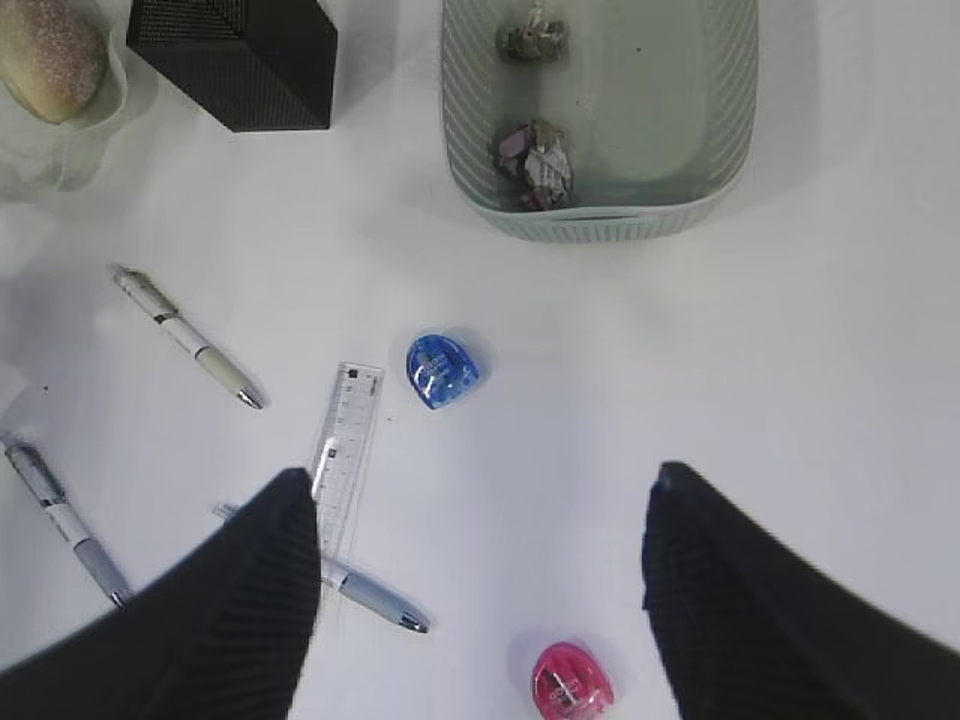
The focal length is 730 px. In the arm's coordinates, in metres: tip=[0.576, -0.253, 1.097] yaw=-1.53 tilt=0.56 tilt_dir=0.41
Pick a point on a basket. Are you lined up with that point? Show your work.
Basket: pixel (651, 90)
Going straight down, the gripper lands at: (584, 420)
Offset right in the picture ≈ 0.044 m
Offset up in the picture ≈ 0.196 m
Picture right, in the arm's axes = (cos(yaw), sin(yaw)) = (cos(-1.53), sin(-1.53)) = (0.041, -0.999)
Picture up, in the arm's axes = (-sin(yaw), cos(yaw)) = (0.999, 0.041)
Move = offset right × picture right + offset up × picture up = 0.044 × (0.041, -0.999) + 0.196 × (0.999, 0.041) = (0.198, -0.036) m
Goal = tip + move = (0.576, -0.253) + (0.198, -0.036) = (0.774, -0.289) m
Length of the move = √(0.198² + (-0.036)²) = 0.201 m
Lined up (within 0.02 m)? 0.201 ≥ 0.02, so no
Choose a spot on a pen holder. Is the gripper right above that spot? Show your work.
Pen holder: pixel (255, 60)
Going straight down, the gripper lands at: (584, 420)
Offset right in the picture ≈ -0.169 m
Offset up in the picture ≈ 0.198 m
Picture right, in the arm's axes = (cos(yaw), sin(yaw)) = (cos(-1.53), sin(-1.53)) = (0.041, -0.999)
Picture up, in the arm's axes = (-sin(yaw), cos(yaw)) = (0.999, 0.041)
Move = offset right × picture right + offset up × picture up = -0.169 × (0.041, -0.999) + 0.198 × (0.999, 0.041) = (0.191, 0.177) m
Goal = tip + move = (0.576, -0.253) + (0.191, 0.177) = (0.767, -0.076) m
Length of the move = √(0.191² + 0.177²) = 0.260 m
Lined up (within 0.02 m)? 0.260 ≥ 0.02, so no
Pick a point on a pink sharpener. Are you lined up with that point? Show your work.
Pink sharpener: pixel (572, 686)
Going straight down, the gripper lands at: (584, 420)
Offset right in the picture ≈ -0.008 m
Offset up in the picture ≈ -0.136 m
Picture right, in the arm's axes = (cos(yaw), sin(yaw)) = (cos(-1.53), sin(-1.53)) = (0.041, -0.999)
Picture up, in the arm's axes = (-sin(yaw), cos(yaw)) = (0.999, 0.041)
Move = offset right × picture right + offset up × picture up = -0.008 × (0.041, -0.999) + (-0.136) × (0.999, 0.041) = (-0.136, 0.002) m
Goal = tip + move = (0.576, -0.253) + (-0.136, 0.002) = (0.440, -0.251) m
Length of the move = √((-0.136)² + 0.002²) = 0.136 m
Lined up (within 0.02 m)? 0.136 ≥ 0.02, so no
